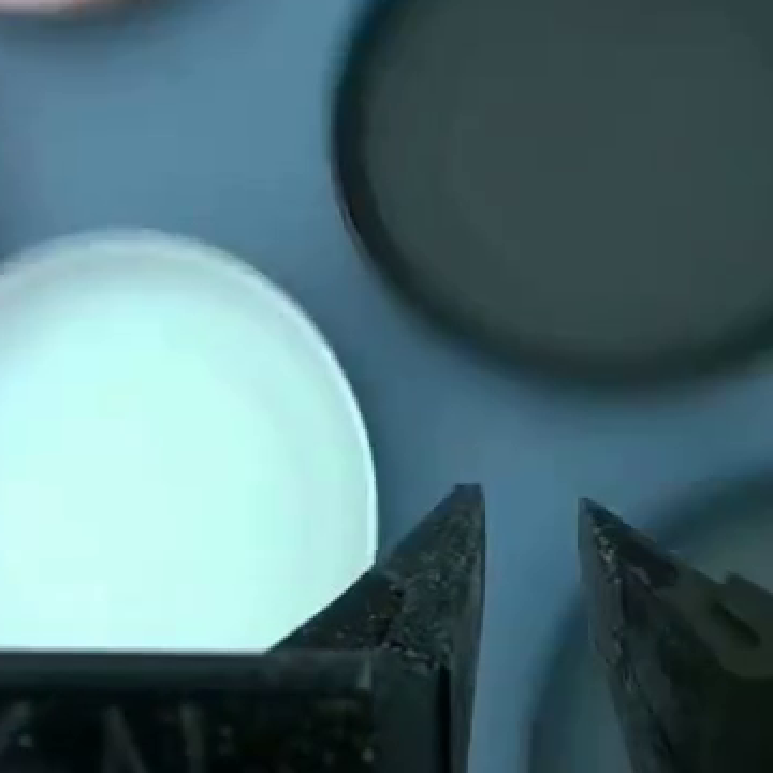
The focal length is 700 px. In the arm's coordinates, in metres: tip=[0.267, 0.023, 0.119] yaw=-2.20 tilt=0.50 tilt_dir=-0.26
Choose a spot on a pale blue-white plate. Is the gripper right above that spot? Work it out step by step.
Pale blue-white plate: pixel (117, 449)
Where the gripper would land: (561, 486)
Error right in the image ≈ -0.165 m
Error up in the image ≈ 0.012 m
Image right, in the arm's axes = (cos(yaw), sin(yaw)) = (cos(-2.20), sin(-2.20)) = (-0.589, -0.808)
Image up, in the arm's axes = (-sin(yaw), cos(yaw)) = (0.808, -0.589)
Move = error right × image right + error up × image up = -0.165 × (-0.589, -0.808) + 0.012 × (0.808, -0.589) = (0.107, 0.126) m
New position = tip + move = (0.267, 0.023) + (0.107, 0.126) = (0.374, 0.149) m
Distance to move = √(0.107² + 0.126²) = 0.165 m
Lined up (within 0.02 m)? 0.165 ≥ 0.02, so no
